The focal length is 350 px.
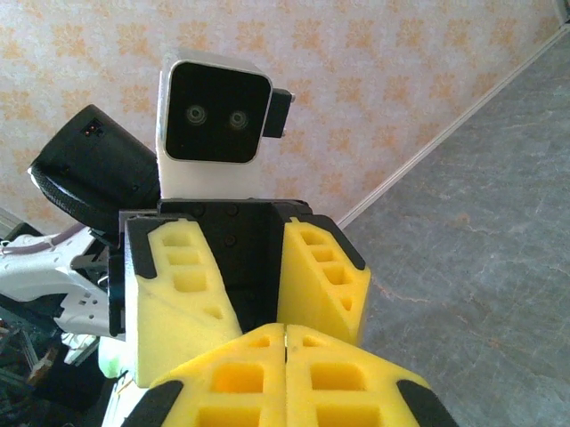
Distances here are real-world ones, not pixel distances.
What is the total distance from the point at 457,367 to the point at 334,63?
0.508 metres

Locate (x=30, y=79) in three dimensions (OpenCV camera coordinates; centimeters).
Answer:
(-40.8, -20.7, 54.5)

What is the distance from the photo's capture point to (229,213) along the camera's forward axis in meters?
0.161

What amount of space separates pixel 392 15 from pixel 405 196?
31.6 centimetres

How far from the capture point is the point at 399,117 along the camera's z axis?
68.6 cm

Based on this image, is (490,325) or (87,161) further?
(490,325)

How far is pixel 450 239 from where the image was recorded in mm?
471

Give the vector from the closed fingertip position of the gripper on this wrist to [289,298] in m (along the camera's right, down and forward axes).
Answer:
(0.000, 0.002, 0.053)

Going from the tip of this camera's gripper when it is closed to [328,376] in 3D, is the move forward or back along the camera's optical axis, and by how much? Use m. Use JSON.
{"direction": "back", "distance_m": 0.021}

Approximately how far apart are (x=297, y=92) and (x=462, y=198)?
333 mm

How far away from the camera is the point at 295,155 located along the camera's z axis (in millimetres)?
683

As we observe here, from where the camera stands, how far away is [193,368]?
0.068 metres

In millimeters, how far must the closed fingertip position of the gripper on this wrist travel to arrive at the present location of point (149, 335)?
40

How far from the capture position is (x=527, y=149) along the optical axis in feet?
1.563

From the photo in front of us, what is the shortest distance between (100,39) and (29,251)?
0.364 m

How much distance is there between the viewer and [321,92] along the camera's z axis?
2.092 ft

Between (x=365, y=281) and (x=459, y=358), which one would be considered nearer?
(x=365, y=281)

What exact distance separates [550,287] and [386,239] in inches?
9.29

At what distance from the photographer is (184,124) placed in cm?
14.8

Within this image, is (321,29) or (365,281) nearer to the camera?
(365,281)

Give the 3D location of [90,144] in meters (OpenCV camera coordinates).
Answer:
(-0.112, -0.037, 0.195)

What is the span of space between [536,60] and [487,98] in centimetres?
8.8

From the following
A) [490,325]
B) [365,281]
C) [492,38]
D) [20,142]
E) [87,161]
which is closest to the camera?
[365,281]

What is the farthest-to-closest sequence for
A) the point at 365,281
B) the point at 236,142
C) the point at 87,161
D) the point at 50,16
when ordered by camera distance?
the point at 50,16 > the point at 87,161 > the point at 236,142 > the point at 365,281

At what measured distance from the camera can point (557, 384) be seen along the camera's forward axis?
0.981ft

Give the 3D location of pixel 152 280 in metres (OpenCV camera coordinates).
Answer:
(-0.040, 0.021, 0.101)

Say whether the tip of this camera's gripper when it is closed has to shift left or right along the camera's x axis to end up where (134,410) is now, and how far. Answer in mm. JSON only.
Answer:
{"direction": "left", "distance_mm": 25}
